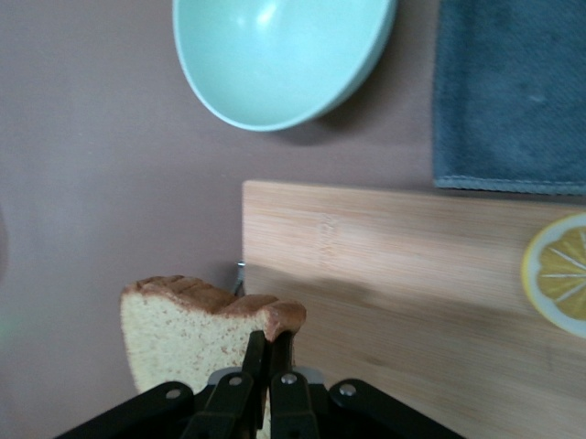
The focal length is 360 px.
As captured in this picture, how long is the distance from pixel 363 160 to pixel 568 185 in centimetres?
10.3

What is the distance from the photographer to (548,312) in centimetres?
16.6

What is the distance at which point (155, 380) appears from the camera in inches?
8.24

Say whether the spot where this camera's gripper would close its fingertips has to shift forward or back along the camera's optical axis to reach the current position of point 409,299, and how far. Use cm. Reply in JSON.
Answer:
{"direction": "forward", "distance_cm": 4.0}

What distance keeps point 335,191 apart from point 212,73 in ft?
0.352

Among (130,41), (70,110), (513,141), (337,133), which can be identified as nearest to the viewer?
(513,141)

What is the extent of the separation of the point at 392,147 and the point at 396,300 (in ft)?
0.294

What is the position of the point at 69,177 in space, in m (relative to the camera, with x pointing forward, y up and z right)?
(0.409, 0.050, -0.263)

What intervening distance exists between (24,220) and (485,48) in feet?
1.890

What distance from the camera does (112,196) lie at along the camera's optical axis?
36.7 cm

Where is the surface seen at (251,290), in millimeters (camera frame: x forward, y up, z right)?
(269, -53, -33)

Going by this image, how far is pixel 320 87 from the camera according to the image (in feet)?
0.671

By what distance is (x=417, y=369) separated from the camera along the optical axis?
0.678ft

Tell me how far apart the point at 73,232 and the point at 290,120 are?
36.4cm

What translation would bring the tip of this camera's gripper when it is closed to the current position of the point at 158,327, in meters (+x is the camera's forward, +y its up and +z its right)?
(0.029, 0.001, -0.064)

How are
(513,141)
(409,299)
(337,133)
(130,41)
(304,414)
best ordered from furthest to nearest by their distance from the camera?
(130,41), (337,133), (409,299), (513,141), (304,414)

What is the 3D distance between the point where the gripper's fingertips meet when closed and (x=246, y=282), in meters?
0.110

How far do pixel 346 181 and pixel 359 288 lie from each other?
0.068m

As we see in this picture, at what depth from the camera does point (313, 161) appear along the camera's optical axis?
0.237 m

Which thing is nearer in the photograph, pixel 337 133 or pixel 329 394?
pixel 329 394

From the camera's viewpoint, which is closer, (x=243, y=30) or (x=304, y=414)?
(x=304, y=414)

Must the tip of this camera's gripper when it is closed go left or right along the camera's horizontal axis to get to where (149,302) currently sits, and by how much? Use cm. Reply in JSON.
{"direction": "left", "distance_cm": 6.9}

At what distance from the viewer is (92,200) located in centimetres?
38.9

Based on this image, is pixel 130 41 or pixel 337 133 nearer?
pixel 337 133

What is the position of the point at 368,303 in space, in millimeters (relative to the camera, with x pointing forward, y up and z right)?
(217, -51, 45)

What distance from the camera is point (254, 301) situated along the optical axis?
16.4cm

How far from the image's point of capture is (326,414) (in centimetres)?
10.7
